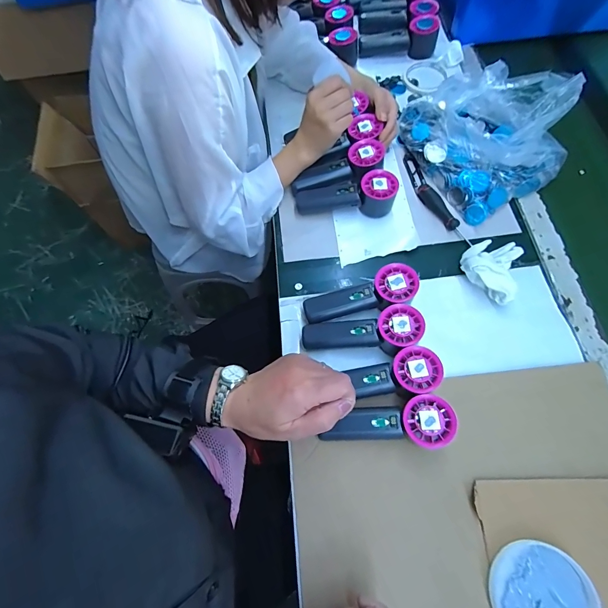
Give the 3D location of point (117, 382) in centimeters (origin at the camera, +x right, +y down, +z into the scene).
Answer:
(-19.5, 8.2, 34.9)

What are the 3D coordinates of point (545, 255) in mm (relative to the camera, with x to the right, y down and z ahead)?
(371, -75, 513)

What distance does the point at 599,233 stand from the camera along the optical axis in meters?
0.69

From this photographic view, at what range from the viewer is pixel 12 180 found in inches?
60.75

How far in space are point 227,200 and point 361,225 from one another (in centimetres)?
22.0

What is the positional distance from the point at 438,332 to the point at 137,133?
51.1 cm

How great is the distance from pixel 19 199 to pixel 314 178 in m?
1.64

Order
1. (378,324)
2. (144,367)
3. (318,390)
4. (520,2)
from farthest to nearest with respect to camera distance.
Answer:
(520,2), (378,324), (144,367), (318,390)

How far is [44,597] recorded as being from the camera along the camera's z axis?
0.15 meters

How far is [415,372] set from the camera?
0.40 m

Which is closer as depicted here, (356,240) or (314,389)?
(314,389)

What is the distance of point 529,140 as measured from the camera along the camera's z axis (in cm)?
51.6

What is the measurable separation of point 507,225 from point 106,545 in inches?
24.15

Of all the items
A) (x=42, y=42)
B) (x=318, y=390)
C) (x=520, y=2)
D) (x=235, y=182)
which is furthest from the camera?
(x=42, y=42)

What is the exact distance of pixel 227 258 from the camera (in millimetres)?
742

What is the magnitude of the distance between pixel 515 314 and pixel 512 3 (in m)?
0.62

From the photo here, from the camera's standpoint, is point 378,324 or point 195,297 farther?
point 195,297

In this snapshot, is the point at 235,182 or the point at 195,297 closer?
the point at 235,182

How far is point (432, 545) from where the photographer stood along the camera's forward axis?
40.1cm

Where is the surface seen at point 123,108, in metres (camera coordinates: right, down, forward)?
(-0.246, -0.266, 0.453)

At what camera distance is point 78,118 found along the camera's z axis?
1.19 m

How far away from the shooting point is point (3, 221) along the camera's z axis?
1.47 meters

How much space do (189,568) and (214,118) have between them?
459 millimetres
